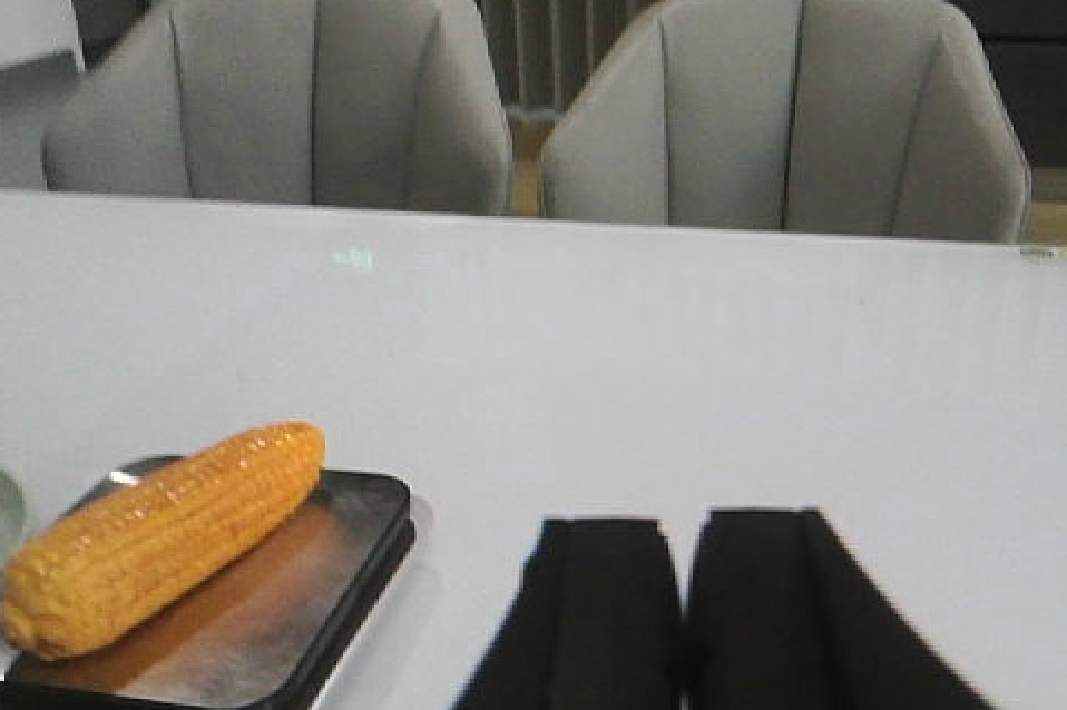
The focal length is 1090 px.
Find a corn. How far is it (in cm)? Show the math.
Position in the image: (125, 555)
Endpoints: (132, 486), (195, 583)
Size in the image = sqrt((195 - 132)^2 + (583 - 486)^2) = 116 px
Physical size ≈ 4.2 cm
Distance = focal length * physical size / size in the image = 1090 * 4.2 / 116 = 39.5 cm
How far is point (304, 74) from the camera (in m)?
1.208
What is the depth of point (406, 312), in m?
0.734
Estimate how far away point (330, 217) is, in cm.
91.4
